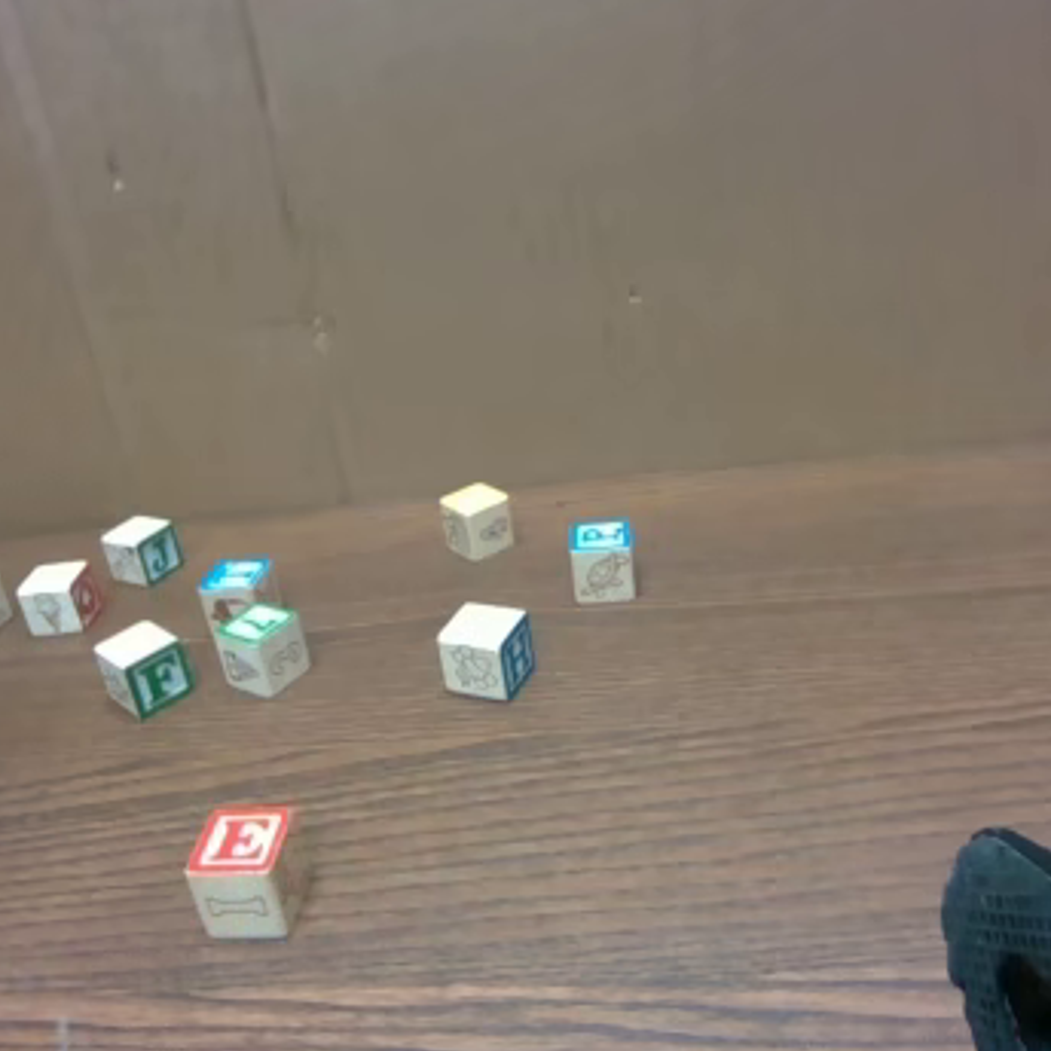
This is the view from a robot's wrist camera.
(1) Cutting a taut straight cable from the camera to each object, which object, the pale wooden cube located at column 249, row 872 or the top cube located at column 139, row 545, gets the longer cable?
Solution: the top cube
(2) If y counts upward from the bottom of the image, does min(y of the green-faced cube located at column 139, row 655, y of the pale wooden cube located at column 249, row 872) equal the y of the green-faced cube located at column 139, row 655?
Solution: no
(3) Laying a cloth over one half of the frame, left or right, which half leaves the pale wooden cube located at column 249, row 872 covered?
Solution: left
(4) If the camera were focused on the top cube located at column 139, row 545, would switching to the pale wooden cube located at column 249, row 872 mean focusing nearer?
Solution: yes
